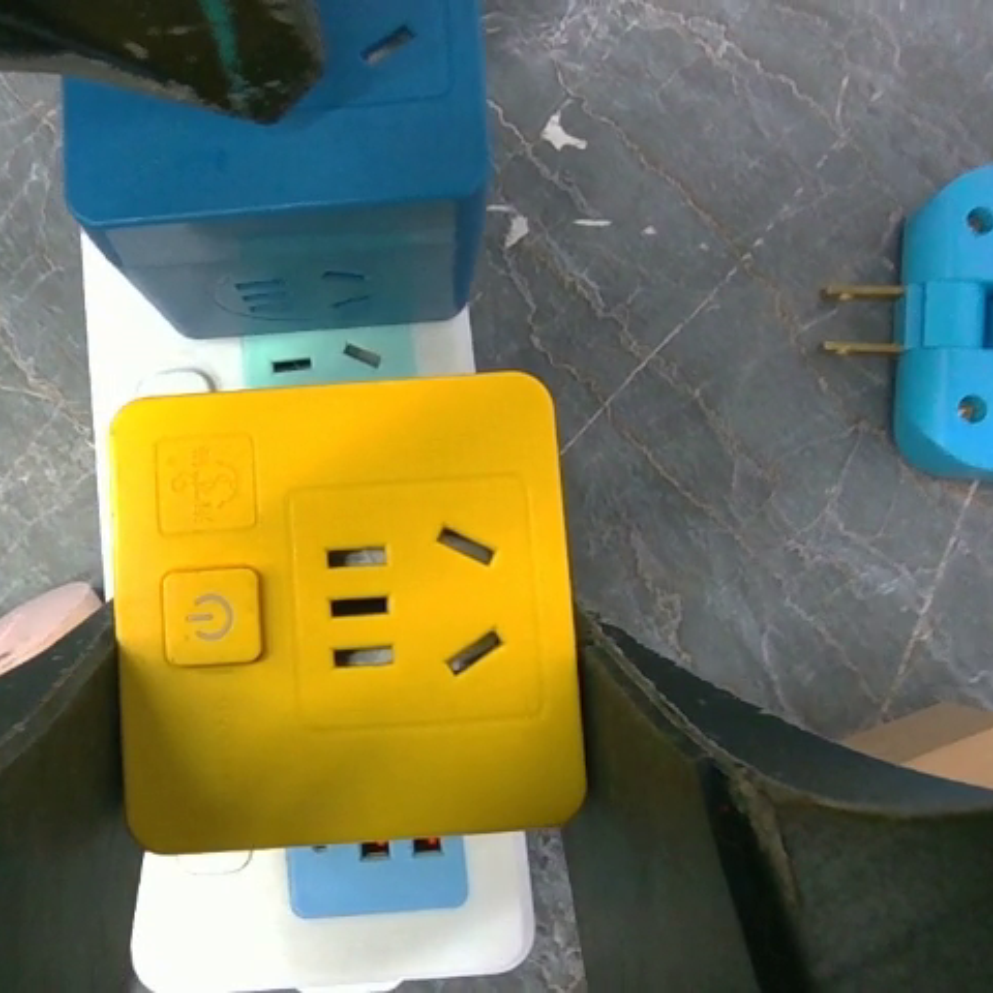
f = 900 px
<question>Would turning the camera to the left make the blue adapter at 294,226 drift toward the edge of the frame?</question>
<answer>no</answer>
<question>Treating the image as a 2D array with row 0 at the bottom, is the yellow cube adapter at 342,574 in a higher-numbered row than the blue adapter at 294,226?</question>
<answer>no</answer>
